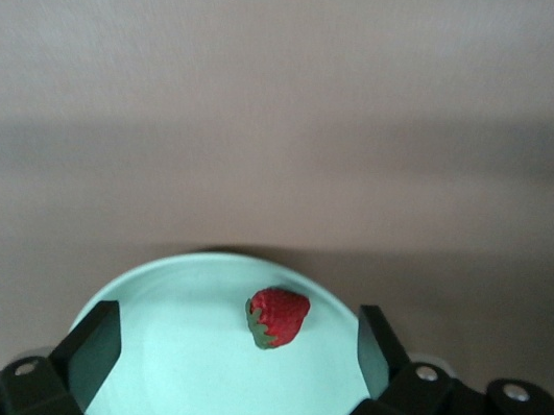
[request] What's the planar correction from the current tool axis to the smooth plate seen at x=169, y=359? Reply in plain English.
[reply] To center the smooth plate seen at x=169, y=359 on the tool axis, the gripper moves 0.05 m left and 0.06 m down.
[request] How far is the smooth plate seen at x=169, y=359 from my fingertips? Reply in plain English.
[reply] roughly 0.12 m
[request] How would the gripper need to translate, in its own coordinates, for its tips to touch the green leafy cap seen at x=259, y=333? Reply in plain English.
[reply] Go 0.01 m right, 0.02 m down and 0.04 m forward.
